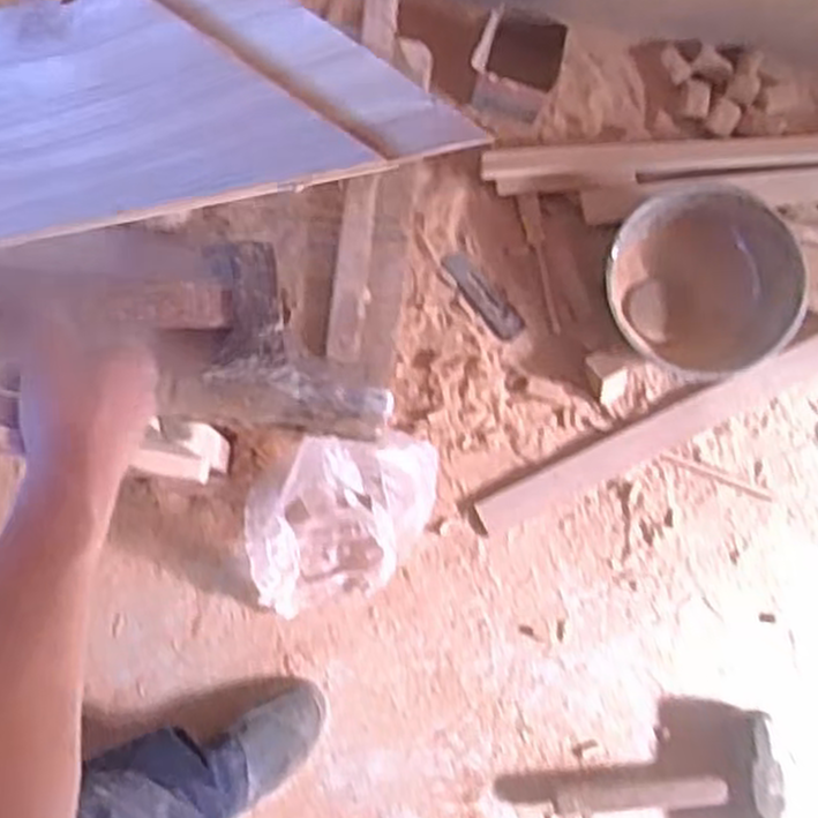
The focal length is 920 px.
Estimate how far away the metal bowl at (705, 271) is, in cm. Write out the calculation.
Endpoints: (604, 283), (808, 283)
True span ≈ 29.4 cm
Apparent span = 808 − 604 = 204 px
Distance = focal length × true span / apparent span = 920 × 29.4 / 204 = 132.6 cm
